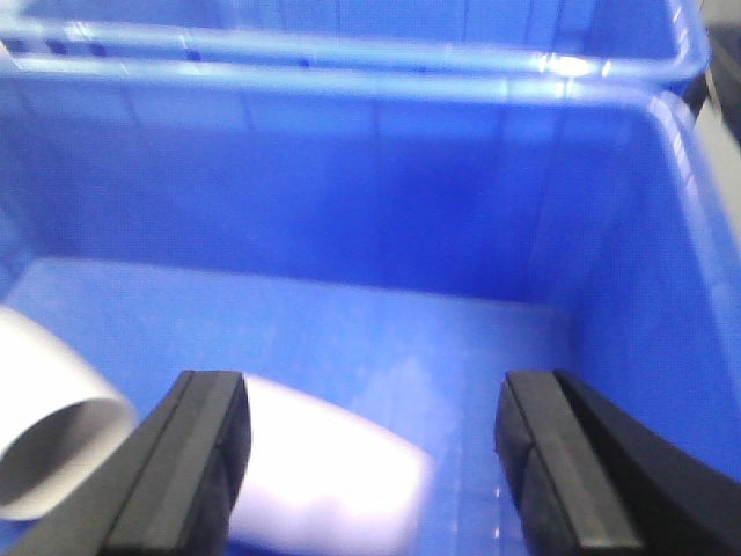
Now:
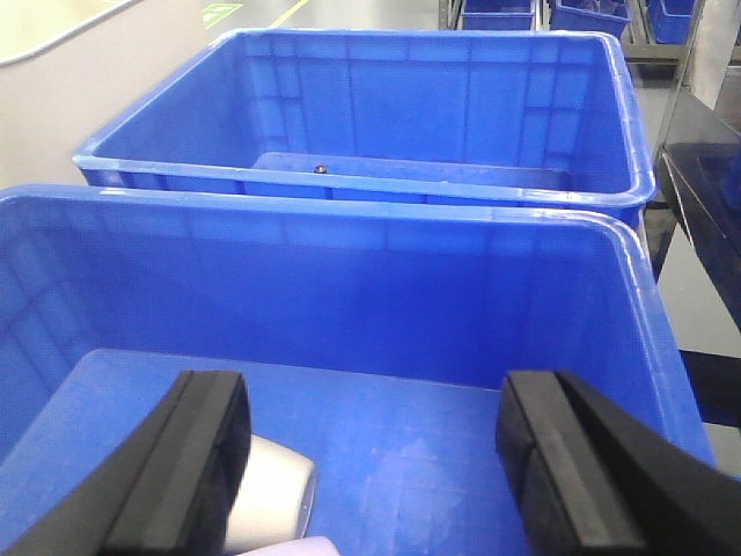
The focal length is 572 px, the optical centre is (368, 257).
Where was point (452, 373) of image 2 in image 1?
[449, 284]
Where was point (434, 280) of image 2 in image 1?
[432, 176]
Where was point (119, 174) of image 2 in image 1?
[48, 44]
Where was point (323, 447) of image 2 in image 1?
[305, 367]
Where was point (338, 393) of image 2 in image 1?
[320, 306]
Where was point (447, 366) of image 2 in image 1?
[444, 277]
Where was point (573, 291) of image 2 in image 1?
[599, 188]
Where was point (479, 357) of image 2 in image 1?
[481, 266]
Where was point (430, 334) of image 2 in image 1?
[425, 240]
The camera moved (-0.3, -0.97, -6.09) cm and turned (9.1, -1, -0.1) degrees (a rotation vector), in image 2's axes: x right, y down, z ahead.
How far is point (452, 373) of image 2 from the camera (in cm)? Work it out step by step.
In image 1: (449, 284)
Lens distortion: small
With the camera's turn undone = (449, 284) rotated by (-9.1, 1, 0.1) degrees = (461, 377)
Parallax in x = 461 - 452 = 9 px, too small to triangulate
Depth by eye ≈ 43.8 cm
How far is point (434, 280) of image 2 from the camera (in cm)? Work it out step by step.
In image 1: (432, 176)
Lens distortion: small
With the camera's turn undone = (432, 176) rotated by (-9.1, 1, 0.1) degrees = (442, 267)
Parallax in y = 267 - 280 = -13 px
Pixels from centre = 267 - 257 = 10 px
Depth = (focal length · move down - pixels from centre · move ahead) / parallax = (572 · (-0.97) - 10 · (-6.09)) / (-13) = (-554.84 - (-60.9)) / (-13) = -493.94 / (-13) = 38.0 cm
